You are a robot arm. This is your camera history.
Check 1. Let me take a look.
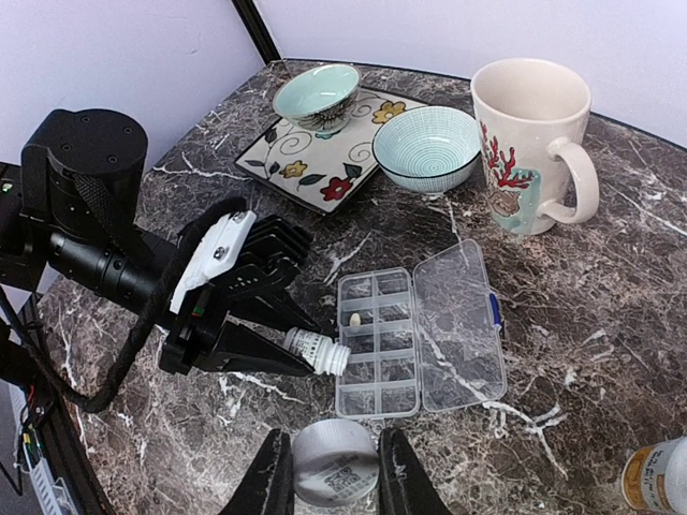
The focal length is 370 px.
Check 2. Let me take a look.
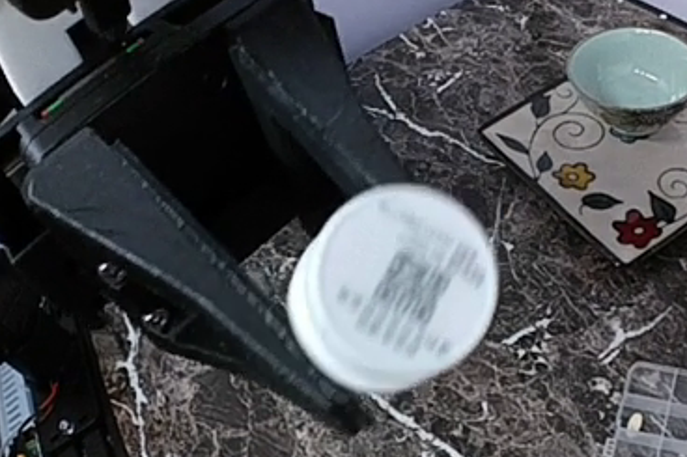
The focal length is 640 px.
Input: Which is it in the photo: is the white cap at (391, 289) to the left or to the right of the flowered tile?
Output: Left.
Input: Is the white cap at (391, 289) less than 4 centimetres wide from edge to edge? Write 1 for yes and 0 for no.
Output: 1
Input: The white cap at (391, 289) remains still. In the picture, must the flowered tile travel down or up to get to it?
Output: Down.
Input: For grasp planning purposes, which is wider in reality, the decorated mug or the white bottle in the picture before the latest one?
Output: The decorated mug.
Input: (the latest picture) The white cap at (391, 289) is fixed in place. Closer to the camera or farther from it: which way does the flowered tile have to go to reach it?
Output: Closer.
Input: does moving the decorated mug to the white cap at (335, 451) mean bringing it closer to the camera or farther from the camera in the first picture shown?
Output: Closer.
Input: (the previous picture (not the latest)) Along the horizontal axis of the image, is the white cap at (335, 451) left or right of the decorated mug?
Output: Left.
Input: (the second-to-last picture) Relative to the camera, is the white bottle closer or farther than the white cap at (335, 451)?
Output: Farther.
